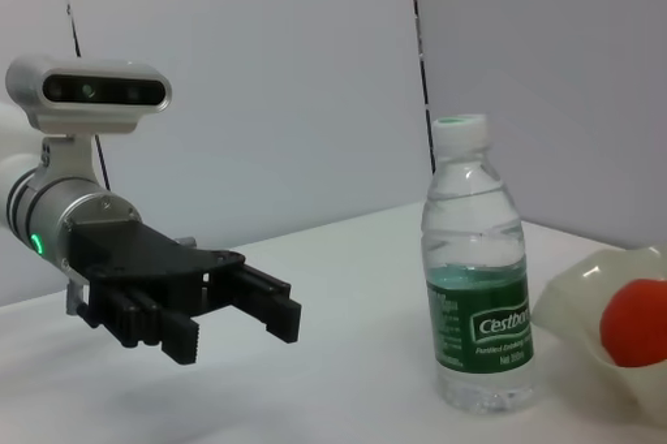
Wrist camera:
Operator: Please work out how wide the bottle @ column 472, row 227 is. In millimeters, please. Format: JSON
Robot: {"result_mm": 57}
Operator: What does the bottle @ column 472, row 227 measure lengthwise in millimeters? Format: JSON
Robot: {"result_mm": 178}
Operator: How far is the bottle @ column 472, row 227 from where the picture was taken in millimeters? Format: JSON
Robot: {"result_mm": 455}
